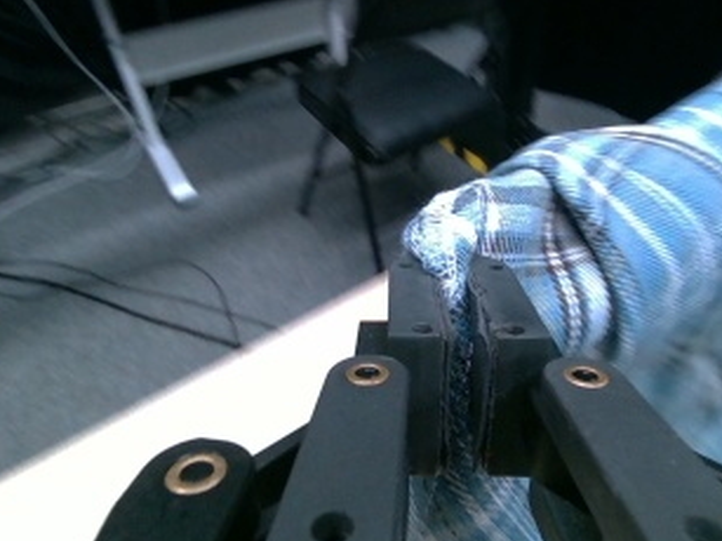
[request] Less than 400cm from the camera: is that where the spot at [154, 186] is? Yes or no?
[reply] Yes
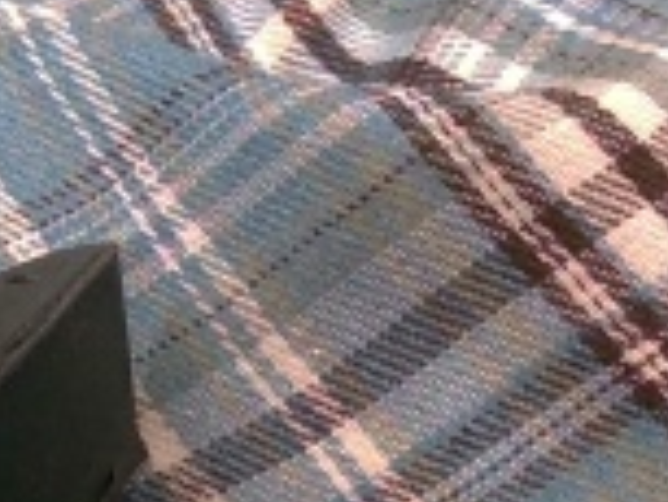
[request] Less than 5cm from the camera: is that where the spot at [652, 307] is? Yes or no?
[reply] No
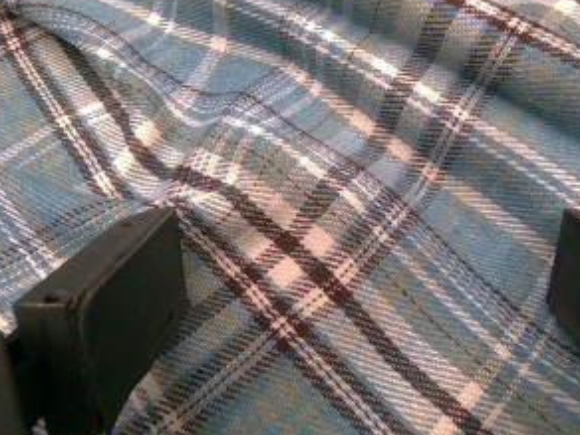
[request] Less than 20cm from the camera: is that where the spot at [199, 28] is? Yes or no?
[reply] Yes
